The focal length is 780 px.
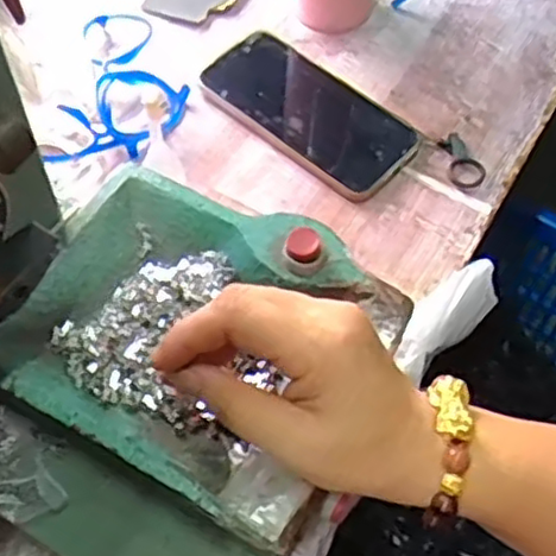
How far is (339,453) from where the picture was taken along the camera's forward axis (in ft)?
1.068

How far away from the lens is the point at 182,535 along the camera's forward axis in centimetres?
37.7

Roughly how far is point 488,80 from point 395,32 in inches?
3.42

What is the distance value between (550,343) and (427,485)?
801 mm

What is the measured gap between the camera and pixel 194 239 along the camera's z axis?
441mm

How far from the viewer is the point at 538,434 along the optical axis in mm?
366

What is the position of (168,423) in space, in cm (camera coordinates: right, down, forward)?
(-5.3, 7.1, 38.4)

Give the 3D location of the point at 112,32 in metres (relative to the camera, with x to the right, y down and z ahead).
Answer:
(-0.129, -0.191, 0.609)

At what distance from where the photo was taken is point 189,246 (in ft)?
1.448

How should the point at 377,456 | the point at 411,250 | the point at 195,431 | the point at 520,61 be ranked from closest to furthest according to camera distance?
the point at 377,456 → the point at 195,431 → the point at 411,250 → the point at 520,61

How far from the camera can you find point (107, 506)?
15.05 inches

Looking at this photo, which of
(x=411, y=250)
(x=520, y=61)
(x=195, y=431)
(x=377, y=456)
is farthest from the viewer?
(x=520, y=61)

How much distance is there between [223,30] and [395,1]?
146 mm

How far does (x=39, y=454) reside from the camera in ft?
1.279

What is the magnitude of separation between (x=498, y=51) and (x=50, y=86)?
34.8cm

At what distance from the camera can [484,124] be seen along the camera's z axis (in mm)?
575

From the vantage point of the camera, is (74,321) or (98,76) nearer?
(74,321)

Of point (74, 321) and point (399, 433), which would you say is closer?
point (399, 433)

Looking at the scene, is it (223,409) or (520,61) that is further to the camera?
(520,61)

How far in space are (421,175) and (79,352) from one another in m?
0.272

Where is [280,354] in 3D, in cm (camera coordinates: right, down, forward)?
(0.1, 3.1, 31.9)

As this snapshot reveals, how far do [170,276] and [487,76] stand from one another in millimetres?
320

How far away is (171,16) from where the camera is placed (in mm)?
630
